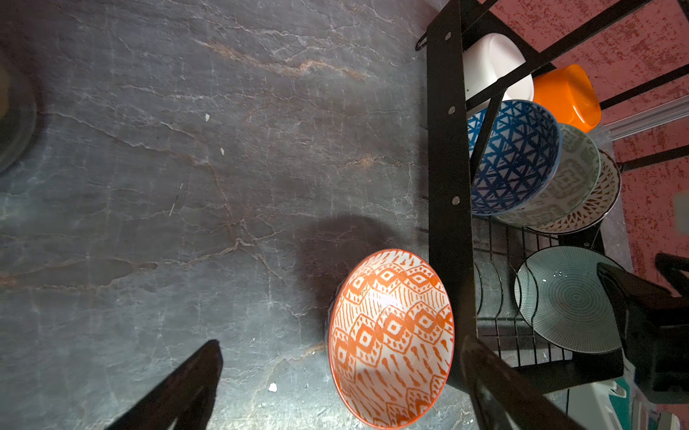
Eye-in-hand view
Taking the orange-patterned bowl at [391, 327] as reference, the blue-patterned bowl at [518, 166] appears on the right side in the photo.
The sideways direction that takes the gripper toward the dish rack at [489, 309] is right.
